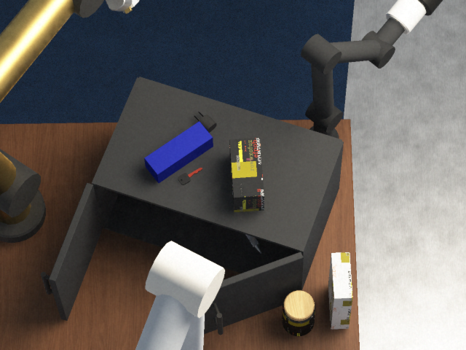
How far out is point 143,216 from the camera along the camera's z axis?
3.652 metres

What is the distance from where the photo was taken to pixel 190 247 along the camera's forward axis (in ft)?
11.876

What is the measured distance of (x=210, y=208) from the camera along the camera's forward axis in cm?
341.5

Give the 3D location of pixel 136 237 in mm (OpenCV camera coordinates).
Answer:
(-206, 133, 3632)

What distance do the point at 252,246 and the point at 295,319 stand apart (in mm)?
236

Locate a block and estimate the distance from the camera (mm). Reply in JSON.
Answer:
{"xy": [178, 152], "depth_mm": 3421}

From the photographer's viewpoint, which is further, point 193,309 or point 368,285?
point 368,285

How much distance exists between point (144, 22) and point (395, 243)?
1174 millimetres

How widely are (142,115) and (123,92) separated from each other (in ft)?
1.958

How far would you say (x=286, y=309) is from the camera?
136.01 inches

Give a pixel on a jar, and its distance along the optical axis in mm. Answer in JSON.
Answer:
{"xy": [298, 313], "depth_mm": 3450}

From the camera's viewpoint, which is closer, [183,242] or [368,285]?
[183,242]

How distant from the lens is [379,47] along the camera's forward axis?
3.507m

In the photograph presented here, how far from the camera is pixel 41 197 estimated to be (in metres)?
3.646

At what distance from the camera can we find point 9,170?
341.6 centimetres

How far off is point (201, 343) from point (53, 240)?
835 mm

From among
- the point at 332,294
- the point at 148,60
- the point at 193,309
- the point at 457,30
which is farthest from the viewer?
the point at 457,30

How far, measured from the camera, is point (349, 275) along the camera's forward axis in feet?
11.159

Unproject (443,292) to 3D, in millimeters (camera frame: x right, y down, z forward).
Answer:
(564, 314, 4561)
